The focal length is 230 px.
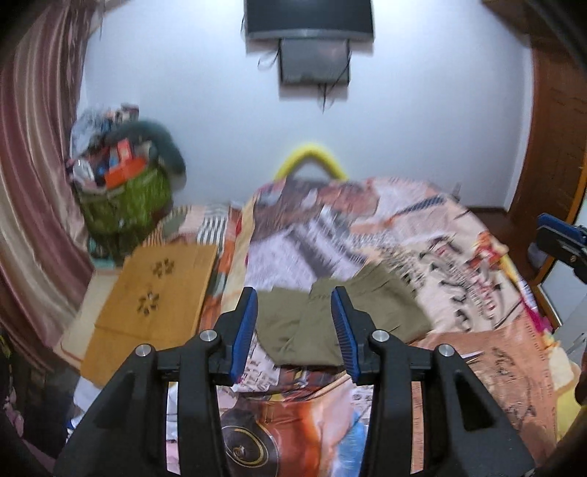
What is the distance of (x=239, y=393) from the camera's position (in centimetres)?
30.4

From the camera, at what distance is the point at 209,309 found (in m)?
0.54

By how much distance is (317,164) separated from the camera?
1435 millimetres

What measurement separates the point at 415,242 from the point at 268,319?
0.47 metres

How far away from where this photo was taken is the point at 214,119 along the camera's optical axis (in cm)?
123.0

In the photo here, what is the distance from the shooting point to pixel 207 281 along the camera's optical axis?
575 millimetres

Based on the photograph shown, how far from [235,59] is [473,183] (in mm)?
2119

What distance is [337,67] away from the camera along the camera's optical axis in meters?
1.00

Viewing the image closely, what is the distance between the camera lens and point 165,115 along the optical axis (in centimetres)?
116.7

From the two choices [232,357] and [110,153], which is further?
[110,153]

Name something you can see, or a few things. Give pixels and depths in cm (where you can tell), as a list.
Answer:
- striped curtain [32, 183]
- olive-green pants [312, 327]: 39.5 cm
- green bag [125, 197]: 101.1 cm
- TV [307, 18]
- wooden board [154, 298]: 51.3 cm
- printed bedspread [458, 293]: 38.9 cm

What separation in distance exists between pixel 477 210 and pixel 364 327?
7.893 feet

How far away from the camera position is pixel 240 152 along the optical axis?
54.24 inches

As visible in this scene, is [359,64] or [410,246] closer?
[410,246]

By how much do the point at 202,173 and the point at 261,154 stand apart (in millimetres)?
436

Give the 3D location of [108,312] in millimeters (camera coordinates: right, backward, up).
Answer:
(-529, -452, -215)

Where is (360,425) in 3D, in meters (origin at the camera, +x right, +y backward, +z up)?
(0.096, -0.234, -0.278)

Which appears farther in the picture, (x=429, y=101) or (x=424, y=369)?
(x=429, y=101)
